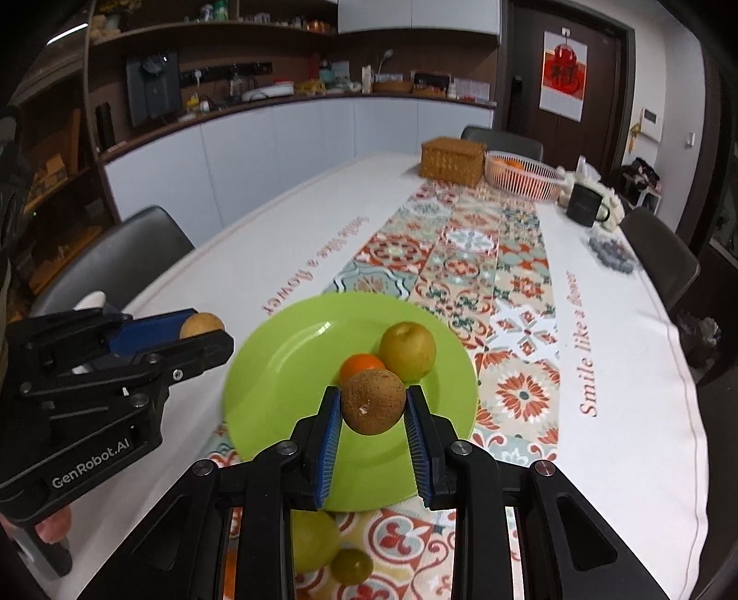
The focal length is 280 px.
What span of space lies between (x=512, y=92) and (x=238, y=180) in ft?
6.17

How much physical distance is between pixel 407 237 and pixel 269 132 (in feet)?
3.38

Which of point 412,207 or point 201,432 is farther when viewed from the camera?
point 412,207

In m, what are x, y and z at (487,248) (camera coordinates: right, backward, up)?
(0.187, -0.428, 0.114)

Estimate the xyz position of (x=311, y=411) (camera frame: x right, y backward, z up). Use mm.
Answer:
(-52, -227, -79)

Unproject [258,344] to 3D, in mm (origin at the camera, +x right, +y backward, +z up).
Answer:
(-112, -260, -26)

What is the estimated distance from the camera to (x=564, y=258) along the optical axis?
421mm

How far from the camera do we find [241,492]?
0.204 ft

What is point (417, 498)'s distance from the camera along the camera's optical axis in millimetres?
178

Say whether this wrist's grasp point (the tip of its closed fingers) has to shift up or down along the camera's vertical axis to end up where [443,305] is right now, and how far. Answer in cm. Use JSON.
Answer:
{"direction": "up", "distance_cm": 5.1}

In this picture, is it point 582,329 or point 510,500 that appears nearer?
point 510,500

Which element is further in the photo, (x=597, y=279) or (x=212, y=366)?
(x=597, y=279)

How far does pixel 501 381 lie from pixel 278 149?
132.0cm

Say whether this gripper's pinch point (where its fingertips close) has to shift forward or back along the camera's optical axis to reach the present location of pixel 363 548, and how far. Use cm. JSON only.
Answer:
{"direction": "forward", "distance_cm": 2.2}

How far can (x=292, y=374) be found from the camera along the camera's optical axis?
25.3 cm

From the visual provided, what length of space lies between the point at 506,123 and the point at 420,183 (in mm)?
1570

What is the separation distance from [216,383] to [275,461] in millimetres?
219

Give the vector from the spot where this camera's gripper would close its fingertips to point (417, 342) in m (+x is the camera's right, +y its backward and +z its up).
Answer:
(0.034, -0.093, 0.017)

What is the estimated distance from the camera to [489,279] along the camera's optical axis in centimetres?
36.6

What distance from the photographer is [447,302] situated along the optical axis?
0.33 m

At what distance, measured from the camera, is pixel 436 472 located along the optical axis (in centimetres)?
7.1

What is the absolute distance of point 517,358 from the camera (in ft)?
0.89

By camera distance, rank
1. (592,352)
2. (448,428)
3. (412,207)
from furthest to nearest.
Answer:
(412,207)
(592,352)
(448,428)

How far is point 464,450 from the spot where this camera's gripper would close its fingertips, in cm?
5.9

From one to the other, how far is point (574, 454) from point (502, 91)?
2.04 meters

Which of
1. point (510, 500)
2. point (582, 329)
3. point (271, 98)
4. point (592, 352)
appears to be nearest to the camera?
point (510, 500)

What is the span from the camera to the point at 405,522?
16.5 centimetres
